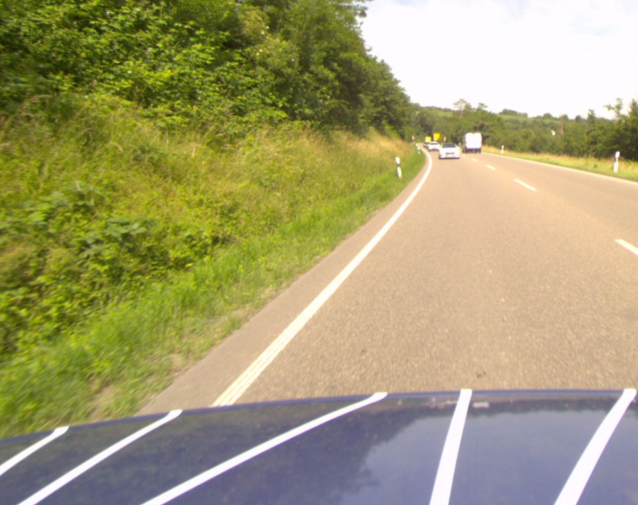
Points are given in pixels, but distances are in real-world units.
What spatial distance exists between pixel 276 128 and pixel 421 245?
38.0 feet

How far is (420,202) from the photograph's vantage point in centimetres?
1326

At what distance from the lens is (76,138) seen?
291 inches

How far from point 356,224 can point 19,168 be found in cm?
550

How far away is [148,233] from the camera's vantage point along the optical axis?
22.4ft

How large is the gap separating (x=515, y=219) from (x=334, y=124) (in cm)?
1892

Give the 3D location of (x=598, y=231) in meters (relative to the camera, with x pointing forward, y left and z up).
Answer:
(7.72, -4.88, 0.22)

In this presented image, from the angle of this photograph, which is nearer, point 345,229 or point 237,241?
point 237,241

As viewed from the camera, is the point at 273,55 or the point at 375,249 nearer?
the point at 375,249

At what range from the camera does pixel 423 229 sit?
30.3 feet

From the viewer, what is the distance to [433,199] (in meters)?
13.9

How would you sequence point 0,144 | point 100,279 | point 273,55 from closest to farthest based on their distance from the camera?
1. point 100,279
2. point 0,144
3. point 273,55

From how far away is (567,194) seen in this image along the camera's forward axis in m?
13.0

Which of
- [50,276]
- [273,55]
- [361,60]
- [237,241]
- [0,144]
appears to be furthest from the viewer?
[361,60]

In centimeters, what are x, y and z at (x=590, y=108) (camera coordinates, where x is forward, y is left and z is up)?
(5568, -3563, 1813)

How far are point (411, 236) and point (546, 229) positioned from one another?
2503 millimetres

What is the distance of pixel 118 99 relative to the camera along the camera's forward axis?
10143 millimetres

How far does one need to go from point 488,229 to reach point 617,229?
237 centimetres

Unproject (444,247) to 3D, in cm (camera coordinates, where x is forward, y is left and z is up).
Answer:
(769, -201, 2)

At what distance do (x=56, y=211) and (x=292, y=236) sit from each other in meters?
3.32

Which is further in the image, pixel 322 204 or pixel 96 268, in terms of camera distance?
pixel 322 204

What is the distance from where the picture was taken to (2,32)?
364 inches

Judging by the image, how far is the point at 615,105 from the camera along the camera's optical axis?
157ft
